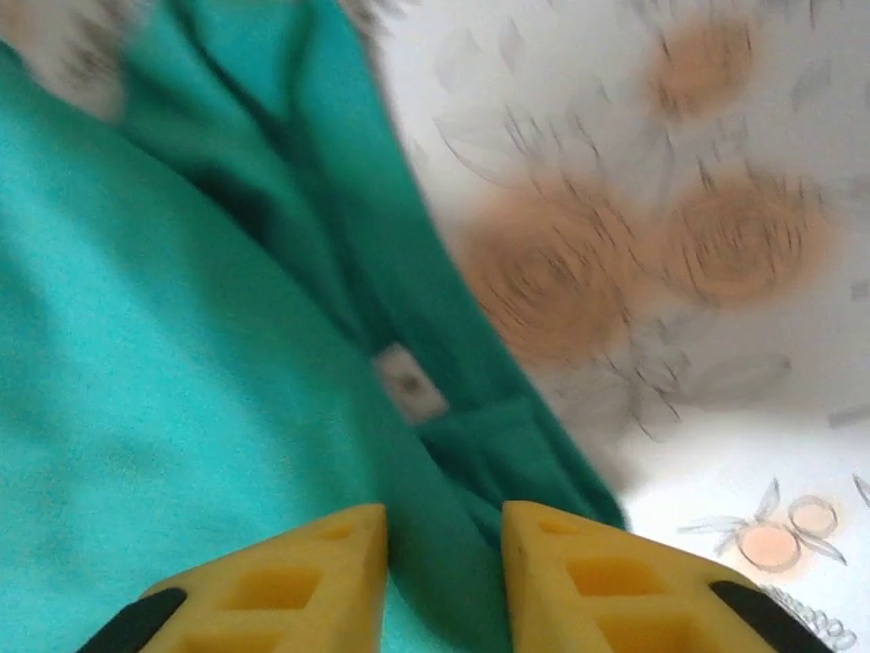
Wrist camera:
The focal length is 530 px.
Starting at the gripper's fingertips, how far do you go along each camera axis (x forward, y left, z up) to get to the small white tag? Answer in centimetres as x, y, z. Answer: 4.1, 0.8, 1.9
